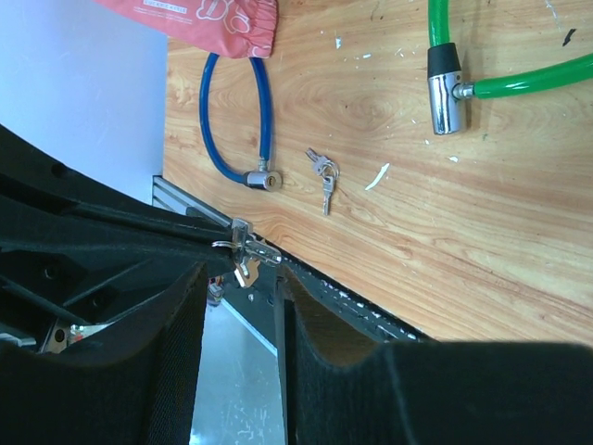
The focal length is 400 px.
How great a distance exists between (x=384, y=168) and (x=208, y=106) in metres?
0.36

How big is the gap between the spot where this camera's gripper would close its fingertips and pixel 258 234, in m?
0.37

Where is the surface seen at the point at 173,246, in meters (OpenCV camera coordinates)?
(-0.052, 0.010, 0.163)

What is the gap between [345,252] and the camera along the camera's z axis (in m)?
0.39

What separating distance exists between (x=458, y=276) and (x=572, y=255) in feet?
0.24

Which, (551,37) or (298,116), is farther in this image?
(298,116)

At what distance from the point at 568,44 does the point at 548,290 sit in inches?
5.64

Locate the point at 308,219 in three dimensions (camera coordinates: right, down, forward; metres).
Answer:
(0.011, -0.004, 0.434)

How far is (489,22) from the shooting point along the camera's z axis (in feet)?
0.89

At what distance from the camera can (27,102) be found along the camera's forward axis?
0.66 meters

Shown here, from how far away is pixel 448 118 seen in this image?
276mm

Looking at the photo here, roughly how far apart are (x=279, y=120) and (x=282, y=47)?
0.262ft

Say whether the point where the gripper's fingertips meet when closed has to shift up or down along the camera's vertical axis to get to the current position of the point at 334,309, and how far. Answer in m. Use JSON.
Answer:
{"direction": "down", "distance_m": 0.069}

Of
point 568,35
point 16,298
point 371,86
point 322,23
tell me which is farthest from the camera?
point 322,23

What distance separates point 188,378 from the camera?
106 millimetres

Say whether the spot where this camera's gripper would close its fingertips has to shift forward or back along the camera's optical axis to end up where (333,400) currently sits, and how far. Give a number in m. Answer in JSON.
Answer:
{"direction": "back", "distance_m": 0.097}

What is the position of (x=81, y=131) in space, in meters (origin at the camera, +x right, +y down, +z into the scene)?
(-0.414, -0.176, 0.724)

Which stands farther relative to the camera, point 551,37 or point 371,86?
point 371,86

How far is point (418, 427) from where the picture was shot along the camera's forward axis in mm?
31

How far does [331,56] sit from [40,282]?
32.8cm

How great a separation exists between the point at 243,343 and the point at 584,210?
0.44 metres

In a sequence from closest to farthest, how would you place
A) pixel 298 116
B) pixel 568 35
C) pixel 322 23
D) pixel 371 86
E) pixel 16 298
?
pixel 16 298 → pixel 568 35 → pixel 371 86 → pixel 322 23 → pixel 298 116

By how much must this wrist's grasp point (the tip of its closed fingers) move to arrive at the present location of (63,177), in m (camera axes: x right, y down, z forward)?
(-0.078, -0.038, 0.011)

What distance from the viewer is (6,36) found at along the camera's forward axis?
61.5 cm

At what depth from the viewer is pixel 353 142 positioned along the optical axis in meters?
0.37

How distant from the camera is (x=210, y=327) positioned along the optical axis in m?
0.65

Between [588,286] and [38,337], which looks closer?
[38,337]
